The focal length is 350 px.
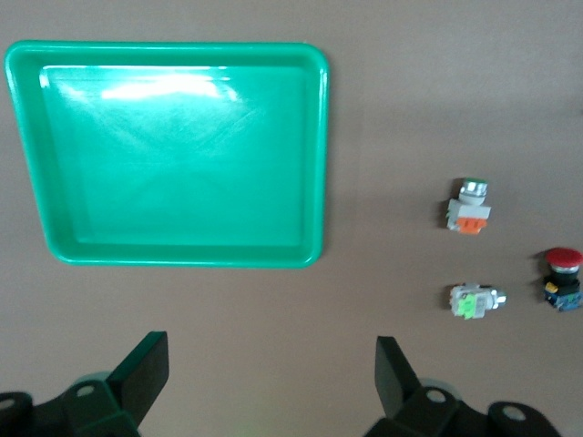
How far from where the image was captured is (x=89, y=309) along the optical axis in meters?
0.487

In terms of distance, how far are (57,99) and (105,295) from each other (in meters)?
0.253

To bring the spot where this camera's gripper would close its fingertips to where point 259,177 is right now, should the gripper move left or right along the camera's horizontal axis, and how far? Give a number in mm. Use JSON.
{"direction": "left", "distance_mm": 32}

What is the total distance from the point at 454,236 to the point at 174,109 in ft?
1.231

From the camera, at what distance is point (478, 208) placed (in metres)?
0.410

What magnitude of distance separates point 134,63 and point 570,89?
19.01 inches

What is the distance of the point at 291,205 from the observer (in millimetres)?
435

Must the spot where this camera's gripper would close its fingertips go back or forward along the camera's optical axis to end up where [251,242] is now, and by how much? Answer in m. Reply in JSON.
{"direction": "forward", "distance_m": 0.289}

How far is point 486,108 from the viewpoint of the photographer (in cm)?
39.9

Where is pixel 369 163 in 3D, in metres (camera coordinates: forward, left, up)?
(0.420, -0.089, 0.070)

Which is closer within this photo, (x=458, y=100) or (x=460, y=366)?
(x=458, y=100)

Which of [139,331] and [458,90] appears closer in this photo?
[458,90]

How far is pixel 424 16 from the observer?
368mm

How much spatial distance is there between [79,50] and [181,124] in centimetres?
12.0

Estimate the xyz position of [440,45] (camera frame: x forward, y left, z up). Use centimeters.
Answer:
(37.8, -15.7, 19.0)

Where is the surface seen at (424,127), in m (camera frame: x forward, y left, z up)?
(0.406, -0.150, 0.110)

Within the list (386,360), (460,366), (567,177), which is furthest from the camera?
(460,366)

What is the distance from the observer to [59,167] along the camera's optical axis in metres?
0.420

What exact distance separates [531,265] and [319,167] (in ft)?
1.052

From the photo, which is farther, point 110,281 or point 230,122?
point 110,281

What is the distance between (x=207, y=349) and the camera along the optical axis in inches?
20.07

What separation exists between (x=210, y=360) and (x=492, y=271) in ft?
1.356

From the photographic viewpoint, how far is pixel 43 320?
49.3cm

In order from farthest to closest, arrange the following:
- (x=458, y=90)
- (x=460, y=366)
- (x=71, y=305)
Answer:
(x=460, y=366)
(x=71, y=305)
(x=458, y=90)

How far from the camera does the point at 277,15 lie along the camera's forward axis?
0.368 metres

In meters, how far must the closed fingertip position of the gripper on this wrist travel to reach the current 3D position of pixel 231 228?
0.295

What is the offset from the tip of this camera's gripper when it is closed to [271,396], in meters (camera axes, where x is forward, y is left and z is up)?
(0.375, 0.024, -0.205)
